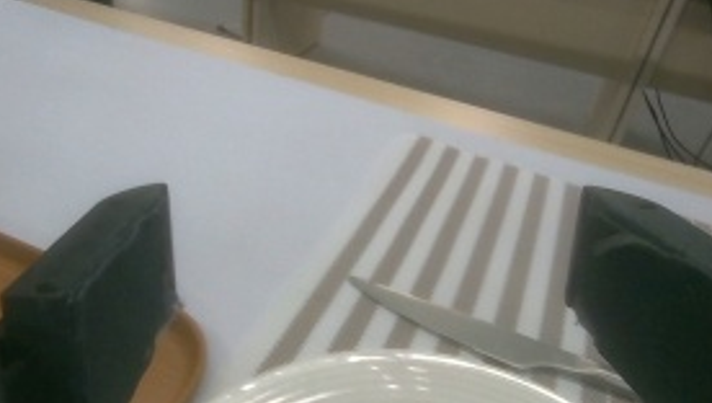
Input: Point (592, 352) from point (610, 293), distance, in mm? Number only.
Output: 234
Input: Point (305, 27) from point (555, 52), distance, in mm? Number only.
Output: 806
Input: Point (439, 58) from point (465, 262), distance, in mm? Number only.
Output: 1573
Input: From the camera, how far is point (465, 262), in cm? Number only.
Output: 33.6
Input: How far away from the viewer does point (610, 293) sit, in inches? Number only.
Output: 3.3
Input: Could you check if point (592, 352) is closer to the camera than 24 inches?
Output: yep
